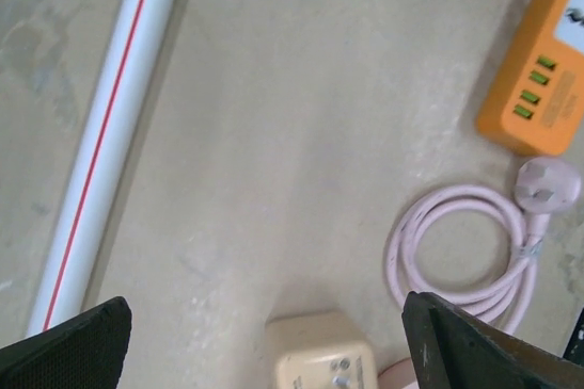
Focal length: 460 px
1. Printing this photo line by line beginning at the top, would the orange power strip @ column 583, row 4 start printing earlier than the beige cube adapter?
yes
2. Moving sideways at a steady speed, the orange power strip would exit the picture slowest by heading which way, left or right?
left
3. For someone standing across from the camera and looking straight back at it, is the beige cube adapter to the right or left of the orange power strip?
right
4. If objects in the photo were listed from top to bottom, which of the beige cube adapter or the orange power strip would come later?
the beige cube adapter
